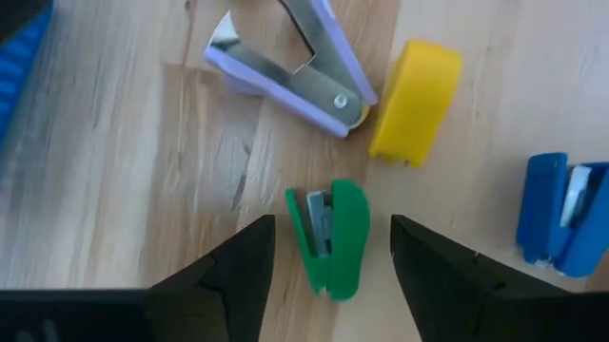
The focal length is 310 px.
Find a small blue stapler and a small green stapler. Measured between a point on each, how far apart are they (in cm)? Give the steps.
Small blue stapler: pixel (563, 224), depth ≈ 9.9 cm
Small green stapler: pixel (333, 229), depth ≈ 9.8 cm
Gap across the image ≈ 7.5 cm
Depth gap = 9.9 - 9.8 = 0.1 cm
Straight-line distance = √(gap across the image² + depth gap²) = √(7.5² + 0.1²) = 7.5 cm
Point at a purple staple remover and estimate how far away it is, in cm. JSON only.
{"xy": [326, 91], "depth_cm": 10.1}
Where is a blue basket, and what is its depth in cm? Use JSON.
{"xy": [20, 47], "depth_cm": 10.6}
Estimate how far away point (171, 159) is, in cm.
11.5
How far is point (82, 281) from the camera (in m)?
0.114
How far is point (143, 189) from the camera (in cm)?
11.5
